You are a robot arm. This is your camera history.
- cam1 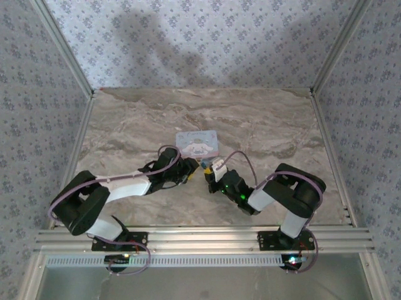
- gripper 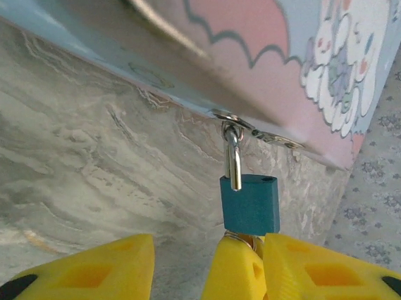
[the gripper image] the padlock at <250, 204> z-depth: 109 mm
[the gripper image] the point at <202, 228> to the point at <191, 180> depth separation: 28 mm
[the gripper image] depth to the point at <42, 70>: 91 mm
